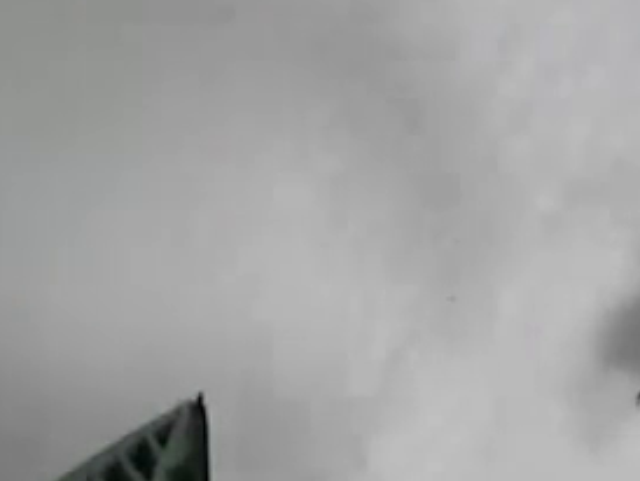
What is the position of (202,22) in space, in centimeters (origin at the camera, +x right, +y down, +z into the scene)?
(-1.9, -3.6, 17.2)

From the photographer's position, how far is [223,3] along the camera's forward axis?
172 mm

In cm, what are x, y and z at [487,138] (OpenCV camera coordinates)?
(2.7, -1.7, 17.3)

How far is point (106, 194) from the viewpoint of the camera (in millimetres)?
175

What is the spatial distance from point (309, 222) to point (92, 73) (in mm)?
44

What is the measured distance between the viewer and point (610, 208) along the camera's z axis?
174mm

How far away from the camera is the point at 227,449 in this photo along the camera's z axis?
0.178m

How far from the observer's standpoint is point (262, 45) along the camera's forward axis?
0.172 meters

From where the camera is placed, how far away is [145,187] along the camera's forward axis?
0.572 ft

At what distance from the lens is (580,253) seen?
0.174 metres

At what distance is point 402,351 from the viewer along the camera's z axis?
176mm

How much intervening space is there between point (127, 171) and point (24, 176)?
0.057 feet

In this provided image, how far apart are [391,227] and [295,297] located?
0.020 metres

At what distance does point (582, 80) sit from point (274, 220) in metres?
0.055

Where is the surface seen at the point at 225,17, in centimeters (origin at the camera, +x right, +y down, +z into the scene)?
(-1.5, -3.6, 17.2)

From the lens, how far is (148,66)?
0.173 metres

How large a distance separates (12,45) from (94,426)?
65mm
